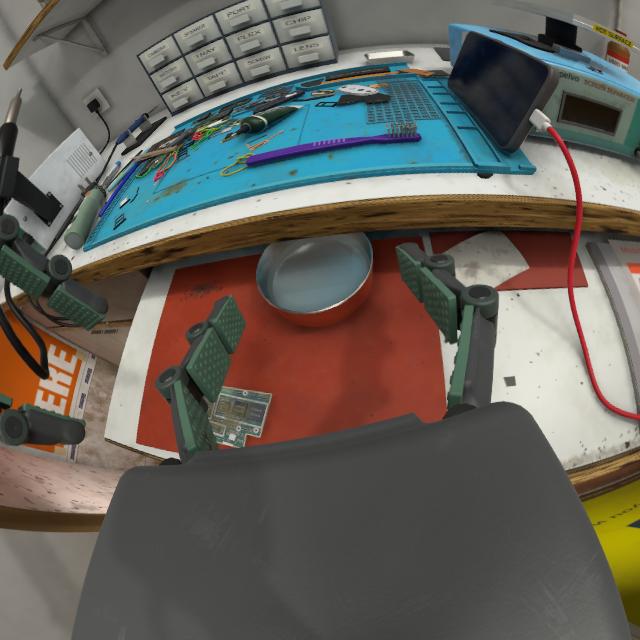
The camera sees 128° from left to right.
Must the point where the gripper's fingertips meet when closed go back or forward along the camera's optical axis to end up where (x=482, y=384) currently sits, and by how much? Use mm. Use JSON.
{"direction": "back", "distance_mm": 97}

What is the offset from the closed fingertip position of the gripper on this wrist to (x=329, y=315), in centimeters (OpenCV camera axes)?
(0.8, 1.2, 3.0)

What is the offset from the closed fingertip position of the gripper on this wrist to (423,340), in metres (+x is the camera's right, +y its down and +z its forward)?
(0.076, 0.030, 0.025)

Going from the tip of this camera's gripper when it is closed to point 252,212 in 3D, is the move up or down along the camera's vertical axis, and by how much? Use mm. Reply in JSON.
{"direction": "up", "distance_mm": 62}

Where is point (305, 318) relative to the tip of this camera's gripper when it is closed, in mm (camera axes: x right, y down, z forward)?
(-8, 14, 32)

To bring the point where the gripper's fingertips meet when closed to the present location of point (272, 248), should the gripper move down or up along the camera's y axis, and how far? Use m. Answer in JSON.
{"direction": "up", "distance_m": 0.046}

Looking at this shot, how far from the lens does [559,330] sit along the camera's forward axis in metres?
0.169

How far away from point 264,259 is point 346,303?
0.274 feet

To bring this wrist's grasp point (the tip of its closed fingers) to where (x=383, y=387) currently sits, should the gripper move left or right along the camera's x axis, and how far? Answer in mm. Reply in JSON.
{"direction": "right", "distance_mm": 45}

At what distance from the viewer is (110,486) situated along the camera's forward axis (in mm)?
508

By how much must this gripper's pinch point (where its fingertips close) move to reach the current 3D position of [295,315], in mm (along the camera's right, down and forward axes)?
(-15, 12, 30)

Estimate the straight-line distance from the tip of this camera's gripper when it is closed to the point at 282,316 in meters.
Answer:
0.070

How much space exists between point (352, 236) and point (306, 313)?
8.4cm

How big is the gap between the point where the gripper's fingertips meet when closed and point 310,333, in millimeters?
56

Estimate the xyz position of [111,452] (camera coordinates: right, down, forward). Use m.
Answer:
(-0.722, 0.459, 0.730)

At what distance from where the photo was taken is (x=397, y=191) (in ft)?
0.550

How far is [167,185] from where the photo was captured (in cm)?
25.6

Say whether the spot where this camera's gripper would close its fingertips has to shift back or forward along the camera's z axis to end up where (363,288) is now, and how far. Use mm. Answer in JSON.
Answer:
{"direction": "forward", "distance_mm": 29}

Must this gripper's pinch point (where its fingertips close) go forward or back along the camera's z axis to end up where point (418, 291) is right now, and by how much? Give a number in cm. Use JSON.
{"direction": "back", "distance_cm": 2.3}

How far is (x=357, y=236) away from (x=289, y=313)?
0.086 metres
